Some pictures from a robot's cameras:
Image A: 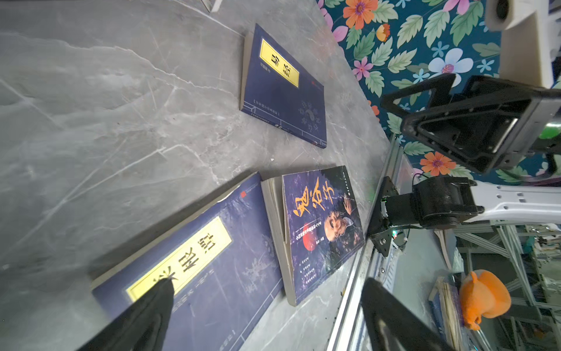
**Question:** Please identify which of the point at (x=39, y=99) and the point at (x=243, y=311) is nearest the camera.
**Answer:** the point at (x=39, y=99)

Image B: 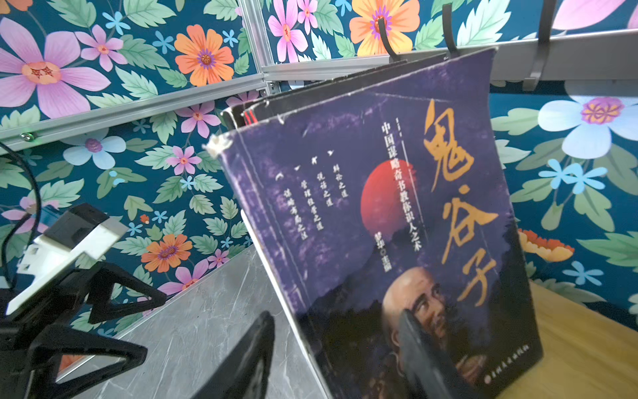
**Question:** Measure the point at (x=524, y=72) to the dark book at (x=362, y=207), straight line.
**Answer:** 22.3 cm

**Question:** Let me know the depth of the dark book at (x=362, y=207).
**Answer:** 12.4 cm

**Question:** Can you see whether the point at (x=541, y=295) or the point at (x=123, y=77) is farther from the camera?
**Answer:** the point at (x=123, y=77)

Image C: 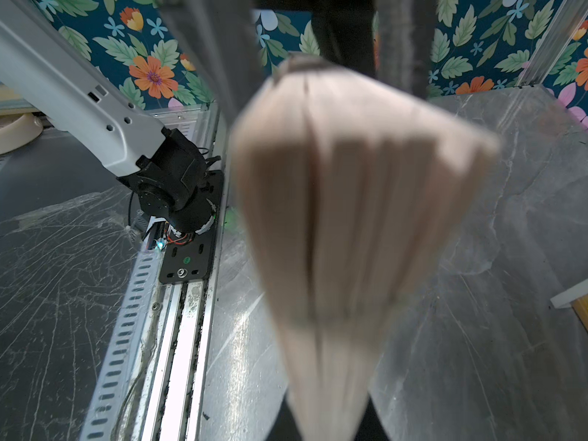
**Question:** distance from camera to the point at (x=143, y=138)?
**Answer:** 28.6 cm

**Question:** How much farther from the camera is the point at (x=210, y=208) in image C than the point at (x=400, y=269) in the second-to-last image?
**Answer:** 28.8 cm

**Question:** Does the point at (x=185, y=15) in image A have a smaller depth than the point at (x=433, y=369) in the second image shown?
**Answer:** no

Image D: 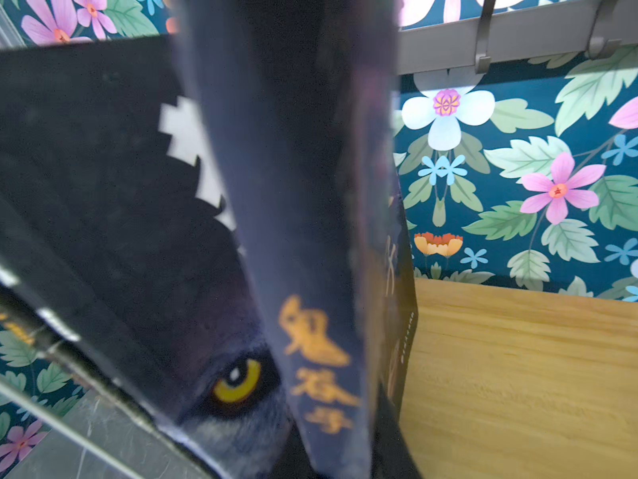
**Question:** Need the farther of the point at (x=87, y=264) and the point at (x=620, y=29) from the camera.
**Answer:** the point at (x=620, y=29)

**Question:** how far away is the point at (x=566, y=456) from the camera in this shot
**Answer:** 14.1 cm

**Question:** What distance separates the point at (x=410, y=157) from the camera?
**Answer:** 30.7 cm

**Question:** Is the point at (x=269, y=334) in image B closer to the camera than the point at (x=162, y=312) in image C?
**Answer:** yes

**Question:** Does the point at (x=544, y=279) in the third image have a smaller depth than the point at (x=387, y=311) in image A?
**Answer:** no

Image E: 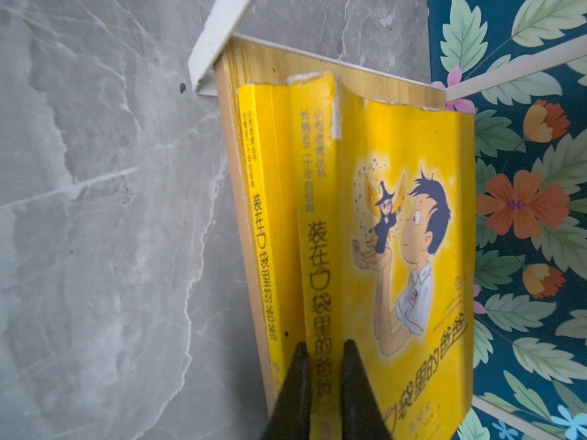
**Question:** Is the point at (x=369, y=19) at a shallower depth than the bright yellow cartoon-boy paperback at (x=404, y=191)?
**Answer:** no

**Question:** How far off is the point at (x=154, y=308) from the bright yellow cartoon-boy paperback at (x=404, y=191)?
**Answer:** 13.2 cm

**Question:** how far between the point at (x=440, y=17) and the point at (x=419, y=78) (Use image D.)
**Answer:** 4.8 cm

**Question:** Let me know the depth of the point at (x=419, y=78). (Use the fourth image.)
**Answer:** 26.0 cm

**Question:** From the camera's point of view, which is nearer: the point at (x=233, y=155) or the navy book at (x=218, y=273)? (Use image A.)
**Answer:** the navy book at (x=218, y=273)

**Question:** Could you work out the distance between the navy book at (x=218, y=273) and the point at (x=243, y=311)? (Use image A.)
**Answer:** 4.9 cm

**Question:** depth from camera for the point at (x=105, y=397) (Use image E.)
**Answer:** 11.8 cm

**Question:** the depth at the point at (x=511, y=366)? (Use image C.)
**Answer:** 26.8 cm

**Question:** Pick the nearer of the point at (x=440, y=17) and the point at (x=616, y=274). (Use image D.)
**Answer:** the point at (x=440, y=17)

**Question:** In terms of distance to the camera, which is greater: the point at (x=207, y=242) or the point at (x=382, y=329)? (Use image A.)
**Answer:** the point at (x=207, y=242)

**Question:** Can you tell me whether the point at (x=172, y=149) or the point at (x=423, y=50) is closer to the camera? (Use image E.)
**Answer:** the point at (x=172, y=149)

